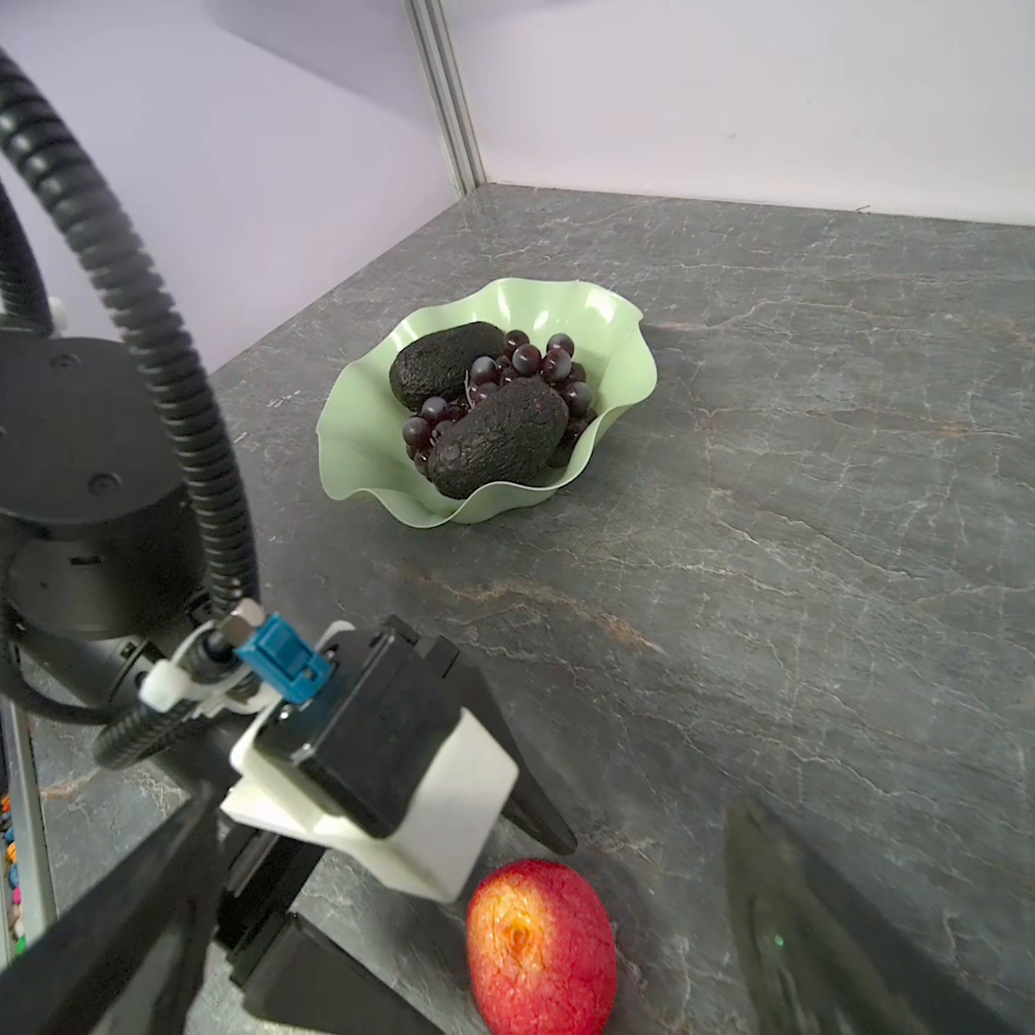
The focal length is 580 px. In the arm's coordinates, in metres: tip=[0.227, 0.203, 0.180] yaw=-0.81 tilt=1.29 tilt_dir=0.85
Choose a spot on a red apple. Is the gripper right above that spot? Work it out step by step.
Red apple: pixel (538, 921)
Going straight down, the gripper lands at: (592, 981)
Error right in the picture: about -0.014 m
Error up in the picture: about 0.014 m
Picture right, in the arm's axes = (cos(yaw), sin(yaw)) = (cos(-0.81), sin(-0.81)) = (0.689, -0.724)
Picture up, in the arm's axes = (-sin(yaw), cos(yaw)) = (0.724, 0.689)
Move = error right * picture right + error up * picture up = -0.014 * (0.689, -0.724) + 0.014 * (0.724, 0.689) = (0.000, 0.020) m
New position = tip + move = (0.227, 0.203) + (0.000, 0.020) = (0.227, 0.223) m
Distance to move = sqrt(0.000^2 + 0.020^2) = 0.02000 m
Lined up (within 0.02 m)? 0.02000 >= 0.02, so no
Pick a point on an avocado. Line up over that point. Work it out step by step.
Avocado: pixel (498, 443)
Going straight down, the gripper lands at: (592, 981)
Error right in the picture: about -0.010 m
Error up in the picture: about 0.218 m
Picture right, in the arm's axes = (cos(yaw), sin(yaw)) = (cos(-0.81), sin(-0.81)) = (0.689, -0.724)
Picture up, in the arm's axes = (-sin(yaw), cos(yaw)) = (0.724, 0.689)
Move = error right * picture right + error up * picture up = -0.010 * (0.689, -0.724) + 0.218 * (0.724, 0.689) = (0.151, 0.157) m
New position = tip + move = (0.227, 0.203) + (0.151, 0.157) = (0.378, 0.360) m
Distance to move = sqrt(0.151^2 + 0.157^2) = 0.218 m
Lined up to begin with (within 0.02 m)? 0.218 >= 0.02, so no
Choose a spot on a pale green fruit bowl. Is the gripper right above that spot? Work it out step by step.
Pale green fruit bowl: pixel (366, 465)
Going straight down, the gripper lands at: (592, 981)
Error right in the picture: about -0.107 m
Error up in the picture: about 0.263 m
Picture right, in the arm's axes = (cos(yaw), sin(yaw)) = (cos(-0.81), sin(-0.81)) = (0.689, -0.724)
Picture up, in the arm's axes = (-sin(yaw), cos(yaw)) = (0.724, 0.689)
Move = error right * picture right + error up * picture up = -0.107 * (0.689, -0.724) + 0.263 * (0.724, 0.689) = (0.117, 0.259) m
New position = tip + move = (0.227, 0.203) + (0.117, 0.259) = (0.344, 0.462) m
Distance to move = sqrt(0.117^2 + 0.259^2) = 0.284 m
Lined up (within 0.02 m)? 0.284 >= 0.02, so no
